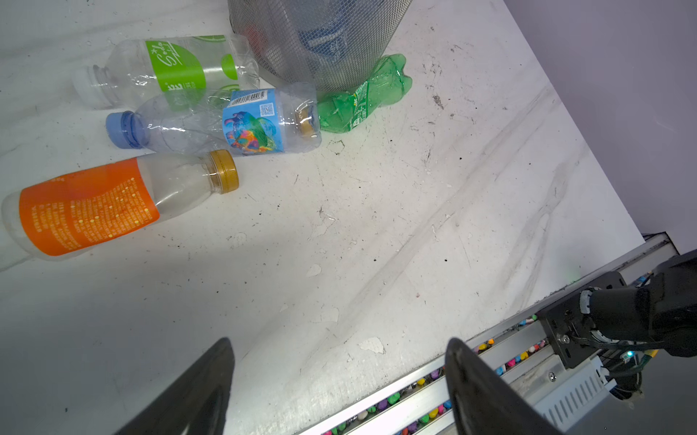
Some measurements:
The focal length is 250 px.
If the robot picked up the green label at column 177, row 68, would it need to carry it left or right to reach the all-green bottle at column 345, row 109?
right
To avoid the blue label at column 250, row 114, does the gripper go right or left?
right
Hey, the place where the green label at column 177, row 68 is: how would the blue-capped bottle at column 194, row 121 have to move to get there, in the camera's left/right, up/down and forward/back?
0.9 cm left / 4.3 cm up / 1.2 cm back
